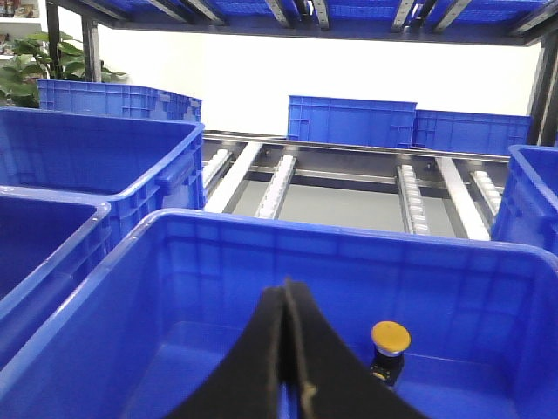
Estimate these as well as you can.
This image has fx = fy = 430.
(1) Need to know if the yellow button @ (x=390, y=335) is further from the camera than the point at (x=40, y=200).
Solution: No
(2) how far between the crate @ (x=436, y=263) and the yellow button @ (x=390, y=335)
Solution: 88mm
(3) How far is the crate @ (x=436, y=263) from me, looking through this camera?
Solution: 443mm
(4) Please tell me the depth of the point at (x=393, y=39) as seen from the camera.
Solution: 1723mm
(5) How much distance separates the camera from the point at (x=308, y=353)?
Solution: 80mm
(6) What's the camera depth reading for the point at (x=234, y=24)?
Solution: 1859mm
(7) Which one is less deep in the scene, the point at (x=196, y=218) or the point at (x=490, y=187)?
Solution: The point at (x=196, y=218)
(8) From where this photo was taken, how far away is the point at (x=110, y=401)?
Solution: 405mm
